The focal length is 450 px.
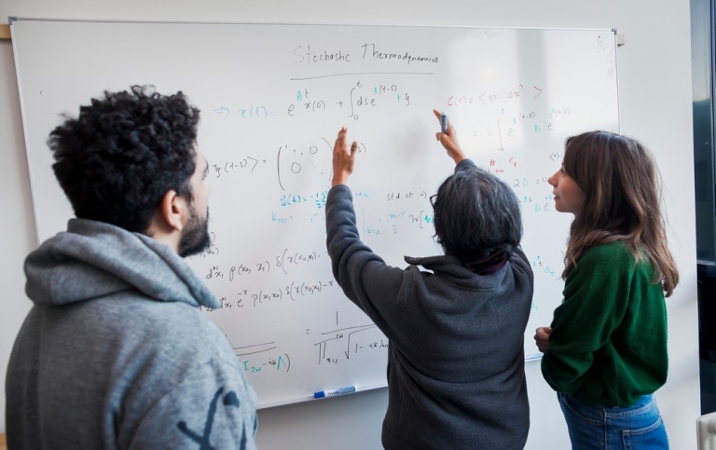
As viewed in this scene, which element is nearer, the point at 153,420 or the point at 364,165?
the point at 153,420

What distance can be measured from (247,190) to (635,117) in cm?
170

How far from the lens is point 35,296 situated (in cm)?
71

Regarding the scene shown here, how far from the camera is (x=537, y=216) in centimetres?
182

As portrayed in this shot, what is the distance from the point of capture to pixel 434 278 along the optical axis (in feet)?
3.62

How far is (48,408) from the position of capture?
2.25ft

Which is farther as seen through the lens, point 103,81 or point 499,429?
point 103,81

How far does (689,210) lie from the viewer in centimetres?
211

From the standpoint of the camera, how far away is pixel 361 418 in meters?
1.71

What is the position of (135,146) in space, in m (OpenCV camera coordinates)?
(-0.36, -0.13, 0.73)

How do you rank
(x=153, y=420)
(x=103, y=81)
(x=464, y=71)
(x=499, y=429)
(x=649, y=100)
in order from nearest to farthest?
(x=153, y=420)
(x=499, y=429)
(x=103, y=81)
(x=464, y=71)
(x=649, y=100)

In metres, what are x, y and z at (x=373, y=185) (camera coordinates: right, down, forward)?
(0.06, -0.14, 1.63)

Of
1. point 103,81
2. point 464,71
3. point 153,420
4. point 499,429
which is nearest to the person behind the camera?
point 153,420

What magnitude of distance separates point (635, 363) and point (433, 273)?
61 cm

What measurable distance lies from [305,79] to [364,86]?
21 centimetres

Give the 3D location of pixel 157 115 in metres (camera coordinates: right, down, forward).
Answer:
(-0.34, -0.19, 0.77)

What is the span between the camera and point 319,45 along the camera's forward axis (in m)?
1.55

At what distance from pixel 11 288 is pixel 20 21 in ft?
2.61

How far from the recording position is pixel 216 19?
1.50 metres

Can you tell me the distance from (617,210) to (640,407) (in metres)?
0.56

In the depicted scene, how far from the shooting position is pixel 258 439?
63.4 inches

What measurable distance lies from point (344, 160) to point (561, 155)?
0.96m

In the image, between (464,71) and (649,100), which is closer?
(464,71)
